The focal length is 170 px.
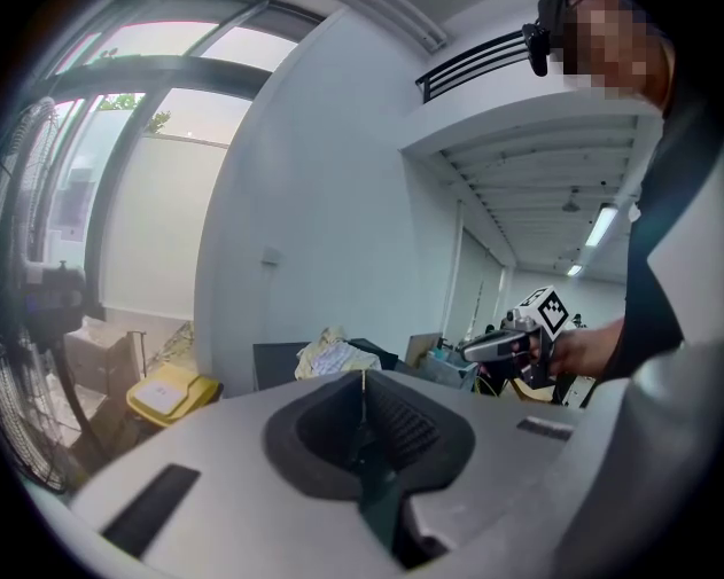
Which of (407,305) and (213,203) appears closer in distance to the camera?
(213,203)

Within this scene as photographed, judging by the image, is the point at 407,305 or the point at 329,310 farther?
the point at 407,305

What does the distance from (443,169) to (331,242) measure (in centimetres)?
156.4

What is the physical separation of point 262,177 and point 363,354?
1.037m

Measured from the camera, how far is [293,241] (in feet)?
3.021

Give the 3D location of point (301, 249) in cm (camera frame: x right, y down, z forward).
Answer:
(-35.3, -23.4, 95.5)

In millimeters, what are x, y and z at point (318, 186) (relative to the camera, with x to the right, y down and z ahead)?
(-265, -632, 941)

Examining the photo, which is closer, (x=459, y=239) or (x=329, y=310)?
(x=329, y=310)

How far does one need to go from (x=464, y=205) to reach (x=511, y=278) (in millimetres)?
3917

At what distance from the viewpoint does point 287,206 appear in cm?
86.7

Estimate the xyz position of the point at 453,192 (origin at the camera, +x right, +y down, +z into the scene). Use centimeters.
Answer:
(118.5, -125.4, 189.2)

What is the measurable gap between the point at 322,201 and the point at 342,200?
14.0 cm

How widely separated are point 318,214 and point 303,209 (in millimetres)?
96

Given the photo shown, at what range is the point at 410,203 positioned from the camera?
1.417 metres

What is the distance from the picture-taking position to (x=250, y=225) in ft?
2.556

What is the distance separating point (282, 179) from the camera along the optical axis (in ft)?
2.690

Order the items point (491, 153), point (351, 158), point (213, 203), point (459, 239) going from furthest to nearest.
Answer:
point (459, 239), point (491, 153), point (351, 158), point (213, 203)

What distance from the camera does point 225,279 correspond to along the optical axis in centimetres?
74.7

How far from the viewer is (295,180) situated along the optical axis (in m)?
0.859

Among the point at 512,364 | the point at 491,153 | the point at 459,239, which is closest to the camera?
the point at 512,364

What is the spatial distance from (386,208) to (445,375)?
1.689m

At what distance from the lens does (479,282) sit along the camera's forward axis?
3218 mm

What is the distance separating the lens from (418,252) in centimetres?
157.0
